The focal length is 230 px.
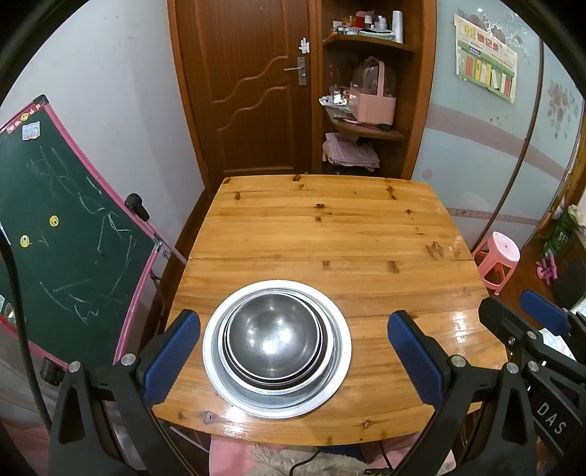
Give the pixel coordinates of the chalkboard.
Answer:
(69, 234)

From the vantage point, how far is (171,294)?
1.140m

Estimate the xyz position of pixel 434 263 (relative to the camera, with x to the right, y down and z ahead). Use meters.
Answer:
(0.306, 0.033, 0.414)

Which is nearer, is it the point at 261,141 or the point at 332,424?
the point at 332,424

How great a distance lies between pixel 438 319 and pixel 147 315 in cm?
121.4

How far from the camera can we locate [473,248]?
1.236 meters

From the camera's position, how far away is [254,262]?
1.443 feet

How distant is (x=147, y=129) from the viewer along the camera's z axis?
0.869 metres

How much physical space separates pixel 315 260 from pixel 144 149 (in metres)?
1.050

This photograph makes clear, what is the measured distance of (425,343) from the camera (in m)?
0.073

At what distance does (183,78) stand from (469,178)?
177.2 cm

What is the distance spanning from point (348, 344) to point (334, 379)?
0.194 feet

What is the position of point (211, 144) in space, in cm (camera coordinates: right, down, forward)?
(-57.1, -74.6, 142.4)

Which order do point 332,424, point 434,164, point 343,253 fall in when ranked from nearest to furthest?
point 332,424 → point 343,253 → point 434,164

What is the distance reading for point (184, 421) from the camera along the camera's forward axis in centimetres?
23.8

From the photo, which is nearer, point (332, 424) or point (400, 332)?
point (400, 332)

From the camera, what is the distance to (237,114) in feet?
4.140

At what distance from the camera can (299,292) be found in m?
0.370
